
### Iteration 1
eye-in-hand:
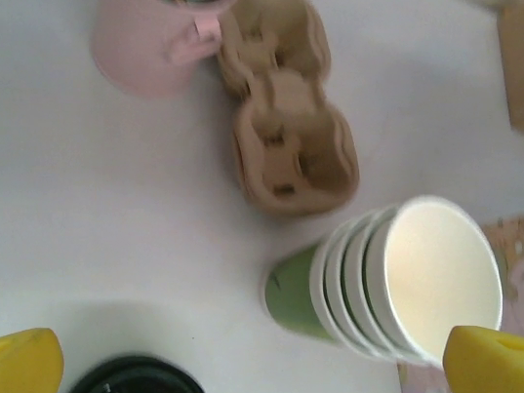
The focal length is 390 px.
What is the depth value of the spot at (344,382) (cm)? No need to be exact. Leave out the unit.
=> 34
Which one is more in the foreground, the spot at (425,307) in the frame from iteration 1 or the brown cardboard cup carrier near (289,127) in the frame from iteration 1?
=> spot at (425,307) in the frame from iteration 1
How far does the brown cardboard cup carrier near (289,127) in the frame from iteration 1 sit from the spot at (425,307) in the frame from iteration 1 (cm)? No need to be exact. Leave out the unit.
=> 18

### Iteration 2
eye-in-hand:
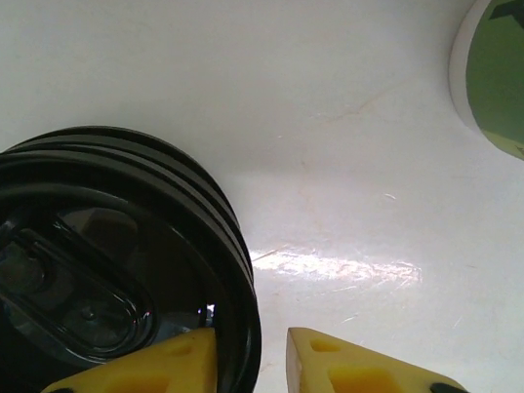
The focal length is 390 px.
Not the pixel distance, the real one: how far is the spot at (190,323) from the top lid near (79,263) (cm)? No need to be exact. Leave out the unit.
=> 3
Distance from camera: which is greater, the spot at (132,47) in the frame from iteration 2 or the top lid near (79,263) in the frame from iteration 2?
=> spot at (132,47) in the frame from iteration 2
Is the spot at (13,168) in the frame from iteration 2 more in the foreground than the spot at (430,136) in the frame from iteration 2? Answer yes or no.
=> yes

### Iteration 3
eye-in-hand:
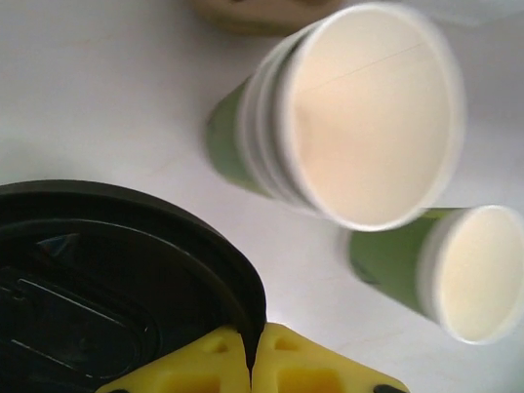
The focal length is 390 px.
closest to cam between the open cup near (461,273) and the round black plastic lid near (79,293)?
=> round black plastic lid
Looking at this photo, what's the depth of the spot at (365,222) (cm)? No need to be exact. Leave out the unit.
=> 16
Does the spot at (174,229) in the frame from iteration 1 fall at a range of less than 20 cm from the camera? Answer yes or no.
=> no

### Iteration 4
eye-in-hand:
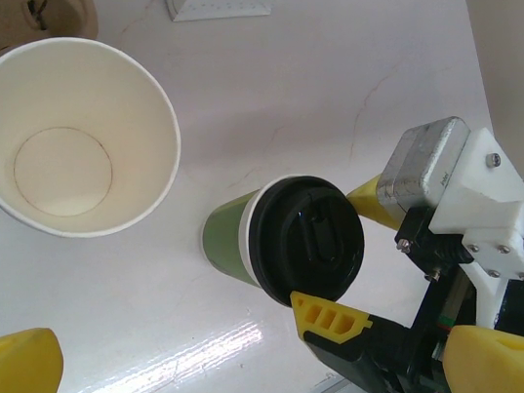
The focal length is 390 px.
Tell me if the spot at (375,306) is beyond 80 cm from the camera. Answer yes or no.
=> no
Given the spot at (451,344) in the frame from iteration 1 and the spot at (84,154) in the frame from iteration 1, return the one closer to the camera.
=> spot at (451,344) in the frame from iteration 1
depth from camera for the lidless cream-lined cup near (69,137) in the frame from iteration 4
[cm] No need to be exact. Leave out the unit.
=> 25
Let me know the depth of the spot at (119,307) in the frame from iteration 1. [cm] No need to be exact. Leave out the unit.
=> 27
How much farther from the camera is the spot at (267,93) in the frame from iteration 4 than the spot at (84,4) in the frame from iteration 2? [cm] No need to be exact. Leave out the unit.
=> 28
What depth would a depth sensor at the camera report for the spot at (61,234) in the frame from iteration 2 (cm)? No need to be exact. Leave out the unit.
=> 9
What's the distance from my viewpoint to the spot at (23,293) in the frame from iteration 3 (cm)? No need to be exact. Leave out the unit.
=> 8
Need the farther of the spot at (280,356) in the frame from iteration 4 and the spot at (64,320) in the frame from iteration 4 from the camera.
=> spot at (280,356) in the frame from iteration 4
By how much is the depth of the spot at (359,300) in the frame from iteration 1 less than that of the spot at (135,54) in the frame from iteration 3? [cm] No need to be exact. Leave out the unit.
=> 5
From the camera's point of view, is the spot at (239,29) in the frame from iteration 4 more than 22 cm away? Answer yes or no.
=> yes
